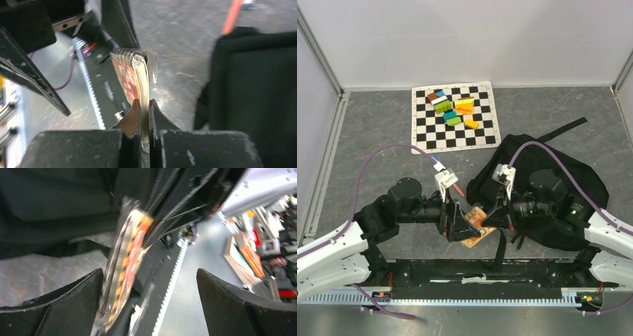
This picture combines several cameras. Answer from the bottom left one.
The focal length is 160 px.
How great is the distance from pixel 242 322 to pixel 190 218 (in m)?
0.130

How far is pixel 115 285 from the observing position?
5.04 inches

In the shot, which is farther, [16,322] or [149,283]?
[149,283]

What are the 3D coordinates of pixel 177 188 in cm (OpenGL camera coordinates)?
(2.5, 5.4, -13.6)

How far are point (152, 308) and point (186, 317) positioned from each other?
121mm

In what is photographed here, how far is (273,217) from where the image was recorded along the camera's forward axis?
115.4 cm

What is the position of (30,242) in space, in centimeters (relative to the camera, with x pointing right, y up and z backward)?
(-14.7, 1.2, -20.1)

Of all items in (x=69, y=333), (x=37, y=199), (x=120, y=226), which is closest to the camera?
(x=69, y=333)

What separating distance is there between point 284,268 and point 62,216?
14.052 feet

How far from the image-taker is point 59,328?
0.255 ft

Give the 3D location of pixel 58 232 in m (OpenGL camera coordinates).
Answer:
(-0.127, 0.028, -0.228)

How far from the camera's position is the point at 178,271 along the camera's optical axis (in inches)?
17.87

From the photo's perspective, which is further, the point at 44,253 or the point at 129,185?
the point at 129,185

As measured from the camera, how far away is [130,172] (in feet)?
1.080

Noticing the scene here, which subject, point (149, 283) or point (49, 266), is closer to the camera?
point (49, 266)

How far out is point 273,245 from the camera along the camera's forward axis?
3583 mm

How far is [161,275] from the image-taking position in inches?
16.11

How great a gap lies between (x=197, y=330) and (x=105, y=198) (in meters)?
0.415

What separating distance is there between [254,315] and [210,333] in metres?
0.057

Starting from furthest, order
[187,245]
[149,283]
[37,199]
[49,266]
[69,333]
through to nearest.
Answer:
[187,245]
[149,283]
[49,266]
[37,199]
[69,333]

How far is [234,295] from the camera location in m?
0.084

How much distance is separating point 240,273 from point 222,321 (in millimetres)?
679

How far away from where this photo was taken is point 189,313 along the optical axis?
0.439 metres
